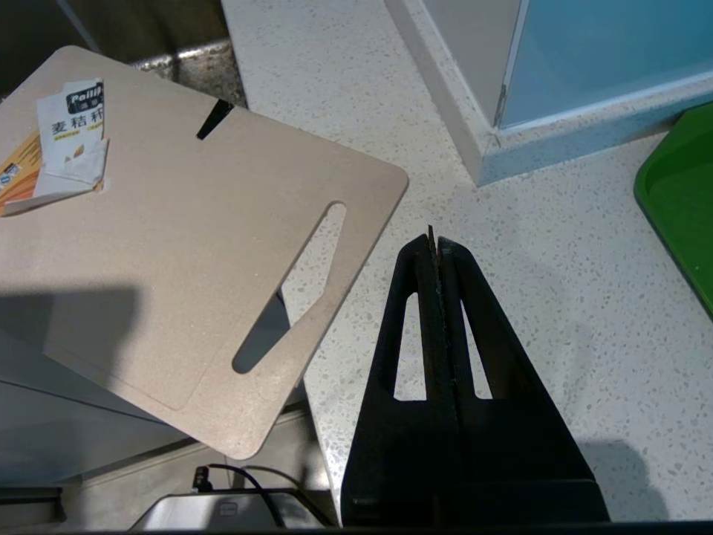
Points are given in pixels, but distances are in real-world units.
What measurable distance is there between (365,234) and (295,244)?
0.175 feet

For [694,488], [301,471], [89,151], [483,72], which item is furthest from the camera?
[301,471]

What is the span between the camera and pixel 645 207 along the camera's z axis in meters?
0.340

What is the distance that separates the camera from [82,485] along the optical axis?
1.161 m

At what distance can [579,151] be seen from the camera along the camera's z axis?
1.208 feet

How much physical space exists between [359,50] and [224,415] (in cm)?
34.1

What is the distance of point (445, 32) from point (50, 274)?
1.171 ft

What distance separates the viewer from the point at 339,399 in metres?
0.315

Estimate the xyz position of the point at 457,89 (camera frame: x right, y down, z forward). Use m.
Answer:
(0.078, -0.135, 0.359)

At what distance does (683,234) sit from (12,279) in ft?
1.668

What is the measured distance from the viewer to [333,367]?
1.065 ft

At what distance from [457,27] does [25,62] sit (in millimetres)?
684

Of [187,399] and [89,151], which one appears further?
[89,151]

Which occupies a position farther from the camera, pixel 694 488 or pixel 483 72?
pixel 483 72

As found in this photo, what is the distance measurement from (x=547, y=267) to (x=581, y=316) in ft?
0.140

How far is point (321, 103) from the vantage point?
428 mm

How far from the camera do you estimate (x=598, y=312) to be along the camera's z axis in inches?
12.48

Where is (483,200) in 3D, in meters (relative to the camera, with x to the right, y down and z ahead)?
(0.100, -0.052, 0.367)

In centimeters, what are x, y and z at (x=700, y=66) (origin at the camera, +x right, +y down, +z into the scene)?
(25.9, -15.1, 33.7)

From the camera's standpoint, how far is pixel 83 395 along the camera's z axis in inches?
24.75

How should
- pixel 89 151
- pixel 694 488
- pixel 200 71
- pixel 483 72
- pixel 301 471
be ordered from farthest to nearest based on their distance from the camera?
pixel 301 471 → pixel 200 71 → pixel 89 151 → pixel 483 72 → pixel 694 488

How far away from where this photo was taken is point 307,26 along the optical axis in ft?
1.545
